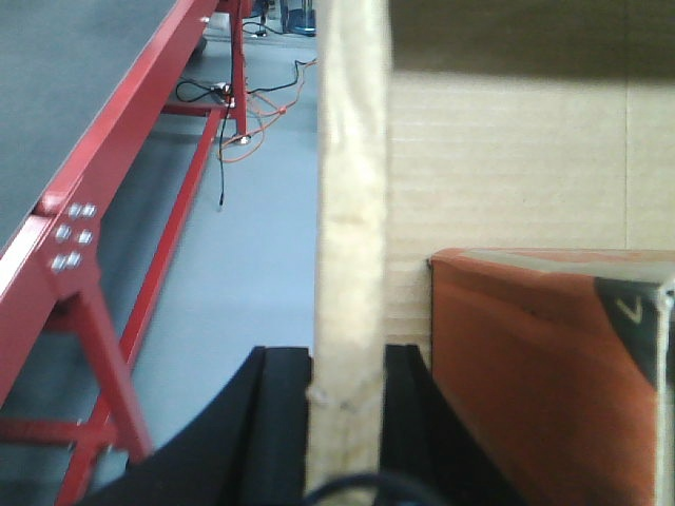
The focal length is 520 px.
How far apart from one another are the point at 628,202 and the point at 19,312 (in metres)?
0.632

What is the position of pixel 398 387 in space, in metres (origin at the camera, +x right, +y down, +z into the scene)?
(0.013, 0.029, 0.095)

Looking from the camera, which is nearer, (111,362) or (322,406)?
(322,406)

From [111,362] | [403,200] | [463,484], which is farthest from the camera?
[111,362]

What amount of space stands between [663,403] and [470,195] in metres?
0.142

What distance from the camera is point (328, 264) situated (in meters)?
0.085

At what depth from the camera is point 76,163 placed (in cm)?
70.6

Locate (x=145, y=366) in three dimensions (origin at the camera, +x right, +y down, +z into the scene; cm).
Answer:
(-36.9, 28.1, 107.1)

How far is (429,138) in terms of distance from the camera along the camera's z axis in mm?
261

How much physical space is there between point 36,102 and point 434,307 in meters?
0.762

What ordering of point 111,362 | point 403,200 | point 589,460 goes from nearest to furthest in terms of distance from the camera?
point 589,460
point 403,200
point 111,362

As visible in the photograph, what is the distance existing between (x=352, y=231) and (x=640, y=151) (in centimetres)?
24.9

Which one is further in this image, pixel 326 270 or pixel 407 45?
pixel 407 45

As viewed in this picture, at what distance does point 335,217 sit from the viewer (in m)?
0.085

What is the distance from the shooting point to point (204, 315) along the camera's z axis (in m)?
1.121

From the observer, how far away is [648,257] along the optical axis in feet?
0.806

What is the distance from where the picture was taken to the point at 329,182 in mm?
84

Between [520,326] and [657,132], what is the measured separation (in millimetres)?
160

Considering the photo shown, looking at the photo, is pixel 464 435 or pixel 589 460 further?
pixel 589 460

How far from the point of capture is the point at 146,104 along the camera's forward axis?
36.23 inches

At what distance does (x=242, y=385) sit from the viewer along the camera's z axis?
0.314 ft

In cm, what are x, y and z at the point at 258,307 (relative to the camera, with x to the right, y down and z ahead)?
(-14.5, 17.0, 113.3)

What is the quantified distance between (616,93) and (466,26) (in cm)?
8.5
